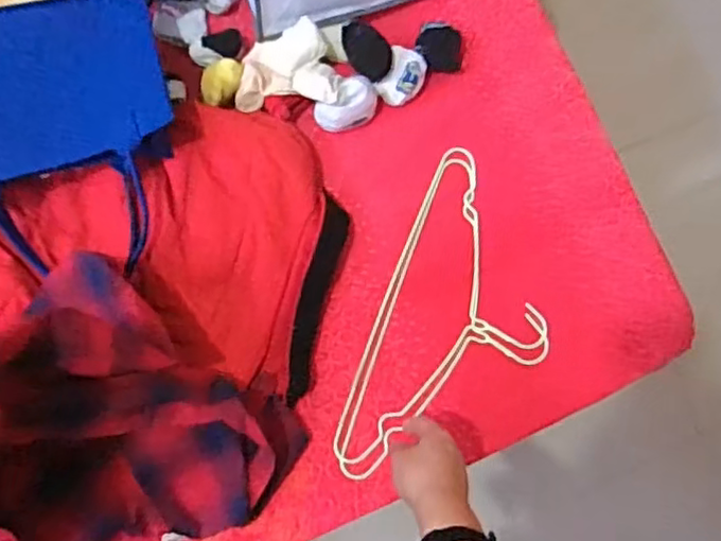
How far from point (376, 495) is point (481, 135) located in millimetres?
501

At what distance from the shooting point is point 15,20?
2.674ft

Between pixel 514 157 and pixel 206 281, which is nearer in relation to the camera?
pixel 206 281

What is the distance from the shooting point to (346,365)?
34.70 inches

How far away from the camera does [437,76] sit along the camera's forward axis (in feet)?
3.12

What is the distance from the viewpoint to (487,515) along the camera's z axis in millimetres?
1319

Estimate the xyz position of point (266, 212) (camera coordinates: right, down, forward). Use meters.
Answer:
(-0.119, -0.073, 0.864)

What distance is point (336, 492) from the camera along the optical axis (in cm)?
85.6

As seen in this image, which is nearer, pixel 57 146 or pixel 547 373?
pixel 57 146

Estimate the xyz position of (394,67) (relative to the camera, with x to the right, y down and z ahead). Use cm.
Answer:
(4.6, -27.4, 92.1)

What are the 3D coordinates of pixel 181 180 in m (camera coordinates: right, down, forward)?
(-0.224, -0.112, 0.855)

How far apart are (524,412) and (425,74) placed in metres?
0.47

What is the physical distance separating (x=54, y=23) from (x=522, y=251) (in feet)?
2.14

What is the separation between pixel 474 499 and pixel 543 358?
1.761 ft

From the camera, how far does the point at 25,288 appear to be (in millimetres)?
814

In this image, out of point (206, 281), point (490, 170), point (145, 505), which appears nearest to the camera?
point (145, 505)

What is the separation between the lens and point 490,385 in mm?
889

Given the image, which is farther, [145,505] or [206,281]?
[206,281]

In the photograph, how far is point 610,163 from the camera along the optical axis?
3.061 ft

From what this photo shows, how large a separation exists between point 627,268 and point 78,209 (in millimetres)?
720

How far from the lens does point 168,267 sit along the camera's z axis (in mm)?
839

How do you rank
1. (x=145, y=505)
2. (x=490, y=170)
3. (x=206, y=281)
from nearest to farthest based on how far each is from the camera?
(x=145, y=505)
(x=206, y=281)
(x=490, y=170)

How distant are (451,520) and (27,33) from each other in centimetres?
72.6
